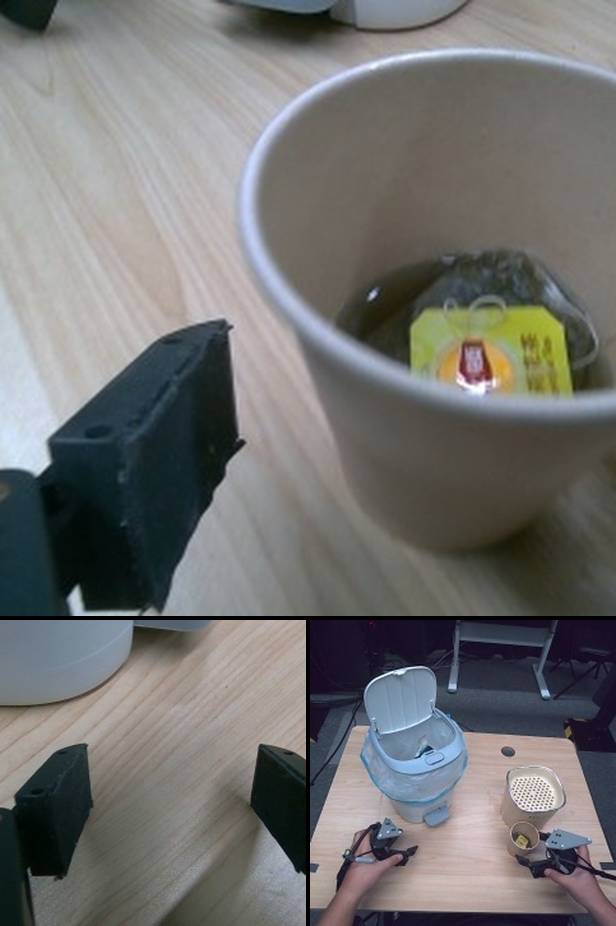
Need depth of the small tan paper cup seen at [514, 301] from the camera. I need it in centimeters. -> 11.3 cm
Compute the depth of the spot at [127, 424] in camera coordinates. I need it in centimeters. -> 6.8 cm
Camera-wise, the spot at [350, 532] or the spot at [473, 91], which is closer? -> the spot at [473, 91]
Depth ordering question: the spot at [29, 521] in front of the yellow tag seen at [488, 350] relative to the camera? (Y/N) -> Y
